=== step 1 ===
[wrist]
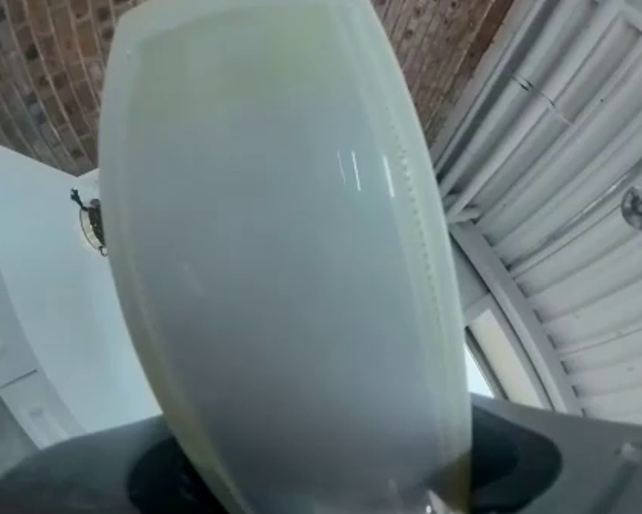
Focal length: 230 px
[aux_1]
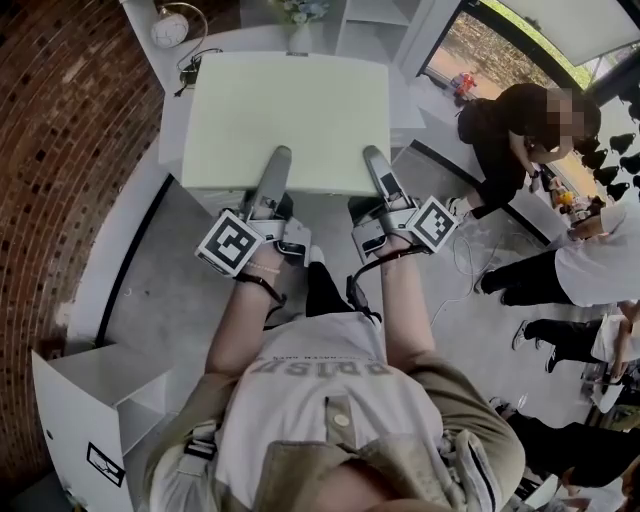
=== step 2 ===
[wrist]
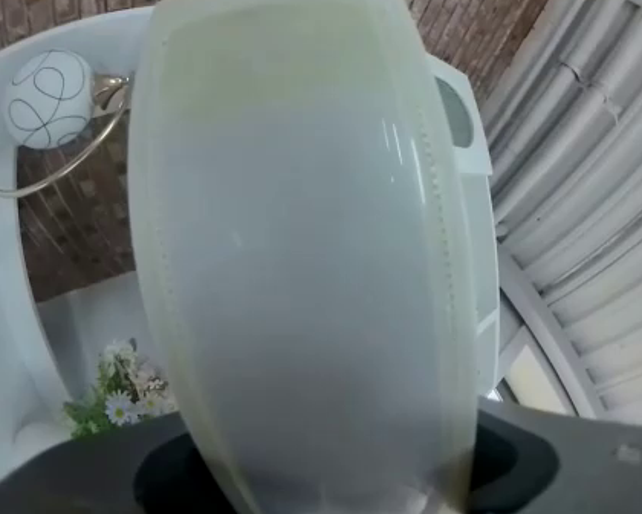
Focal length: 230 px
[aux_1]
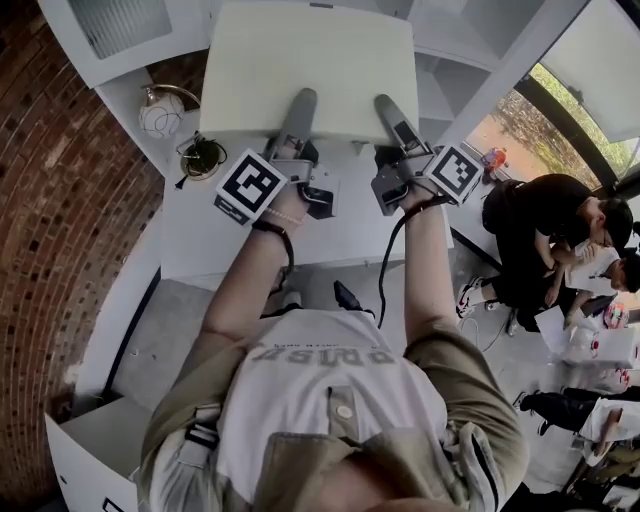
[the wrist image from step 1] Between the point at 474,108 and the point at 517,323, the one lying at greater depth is the point at 517,323.
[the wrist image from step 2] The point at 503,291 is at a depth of 120 centimetres.
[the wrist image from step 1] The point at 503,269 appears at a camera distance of 141 centimetres.
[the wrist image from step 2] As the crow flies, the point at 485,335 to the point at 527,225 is 104 centimetres.
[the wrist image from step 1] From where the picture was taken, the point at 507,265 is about 143 centimetres away.
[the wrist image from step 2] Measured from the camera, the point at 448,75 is 42 centimetres away.
